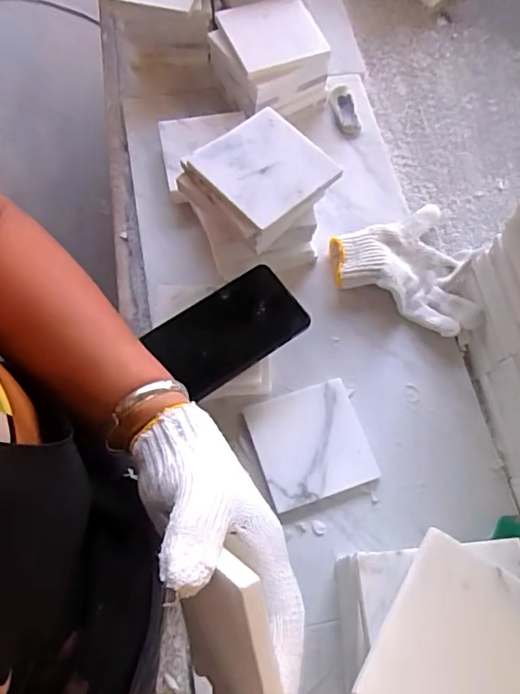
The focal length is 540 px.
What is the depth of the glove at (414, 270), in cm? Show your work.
Opposite edges: (413, 212), (455, 337)
Real size ≈ 14.0 cm
Size in the image = √((455 - 413)² + (337 - 212)²) = 132 px
Distance = focal length · real size / size in the image = 540 · 14.0 / 132 = 57.3 cm
